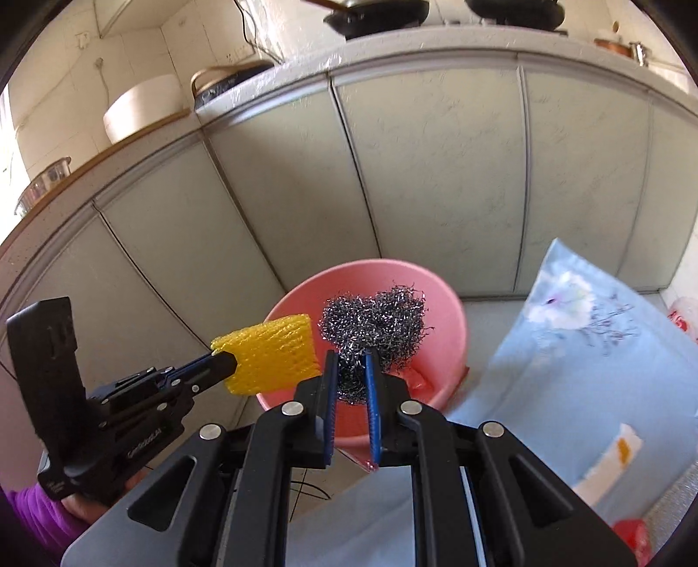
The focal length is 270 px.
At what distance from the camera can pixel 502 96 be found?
36.2 cm

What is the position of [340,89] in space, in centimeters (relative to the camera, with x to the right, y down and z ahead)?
(-1.9, -40.7, 44.1)

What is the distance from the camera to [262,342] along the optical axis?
0.182 m

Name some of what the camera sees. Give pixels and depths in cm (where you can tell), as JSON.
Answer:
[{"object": "tablecloth", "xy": [562, 331], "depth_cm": 18.4}, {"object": "steel wool", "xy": [374, 331]}]

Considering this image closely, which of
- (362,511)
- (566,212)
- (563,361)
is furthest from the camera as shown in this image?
(566,212)

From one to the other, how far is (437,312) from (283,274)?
702mm

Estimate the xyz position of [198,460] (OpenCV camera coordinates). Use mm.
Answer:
(-37, 42, 48)

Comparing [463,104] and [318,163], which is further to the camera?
[318,163]

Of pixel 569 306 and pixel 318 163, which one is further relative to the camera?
pixel 318 163

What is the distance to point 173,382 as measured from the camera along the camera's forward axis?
0.438 feet

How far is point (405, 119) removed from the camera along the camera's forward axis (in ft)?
1.519

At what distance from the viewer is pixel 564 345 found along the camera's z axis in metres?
0.176

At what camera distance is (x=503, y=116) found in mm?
392

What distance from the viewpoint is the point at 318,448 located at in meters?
0.063

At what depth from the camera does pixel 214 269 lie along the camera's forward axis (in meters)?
0.649

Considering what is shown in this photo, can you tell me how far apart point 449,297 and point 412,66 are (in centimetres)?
45.0

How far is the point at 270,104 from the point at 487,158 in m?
0.494

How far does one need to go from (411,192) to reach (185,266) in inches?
22.19
